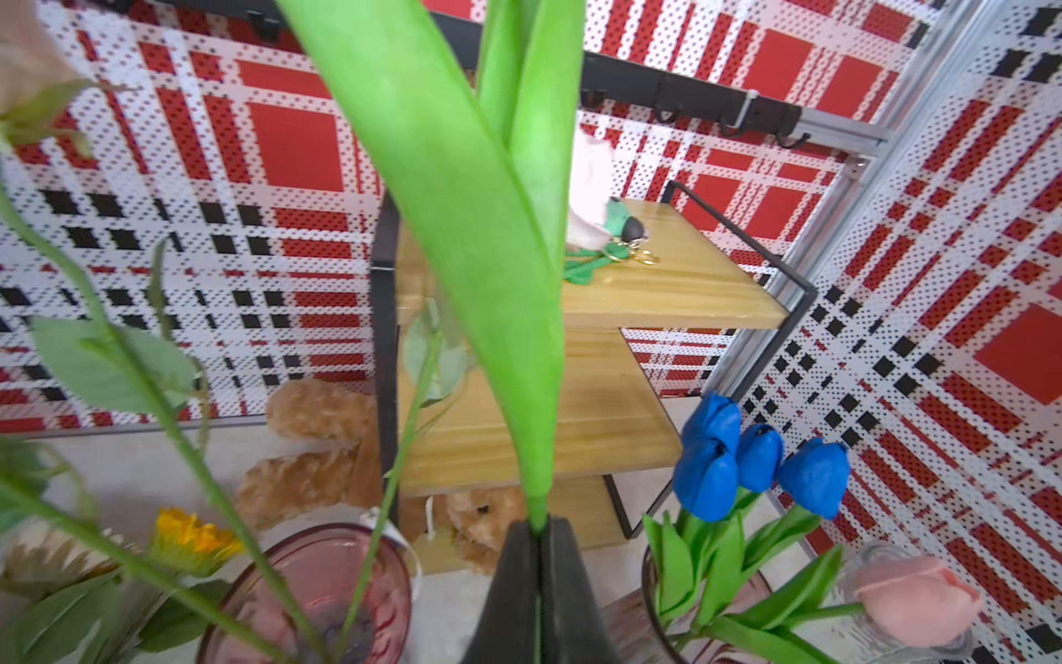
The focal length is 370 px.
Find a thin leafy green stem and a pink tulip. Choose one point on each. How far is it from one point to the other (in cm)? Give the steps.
Thin leafy green stem: pixel (130, 365), depth ≈ 16.1 cm
Pink tulip: pixel (912, 593), depth ≈ 17.4 cm
Gap in the image plane ≈ 36.6 cm
Depth gap = 17.4 − 16.1 = 1.3 cm
Straight-line distance = √(gap in the image plane² + depth gap²) = √(36.6² + 1.3²) = 36.6 cm
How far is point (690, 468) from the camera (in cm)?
21.4
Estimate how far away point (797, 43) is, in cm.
39.7
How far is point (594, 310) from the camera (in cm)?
23.3
